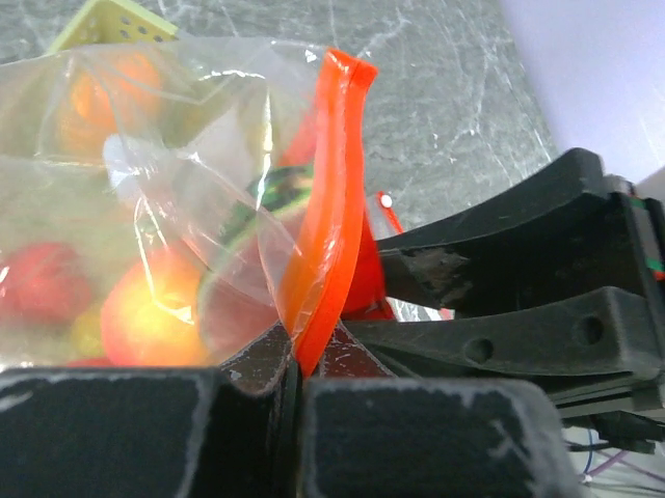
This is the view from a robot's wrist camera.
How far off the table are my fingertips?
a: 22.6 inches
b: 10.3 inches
b
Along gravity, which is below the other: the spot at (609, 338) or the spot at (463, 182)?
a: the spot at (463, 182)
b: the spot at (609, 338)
a
